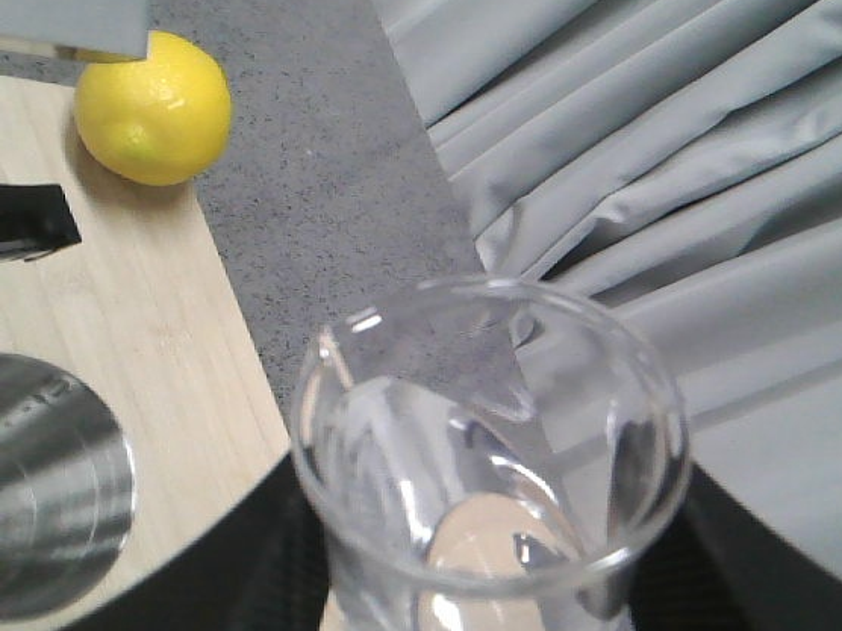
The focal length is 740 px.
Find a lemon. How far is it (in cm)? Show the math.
Location: (153, 106)
Edge pixels: (80, 140), (227, 83)
Size in pixels = sqrt((227 - 80)^2 + (140 - 83)^2) = 158 px
Real size ≈ 6.8 cm
Depth = focal length * real size / size in pixels = 740 * 6.8 / 158 = 31.8 cm
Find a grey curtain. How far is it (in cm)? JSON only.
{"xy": [682, 112], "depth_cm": 59.5}
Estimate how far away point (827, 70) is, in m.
0.577
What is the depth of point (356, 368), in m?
0.108
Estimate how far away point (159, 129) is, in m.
0.318
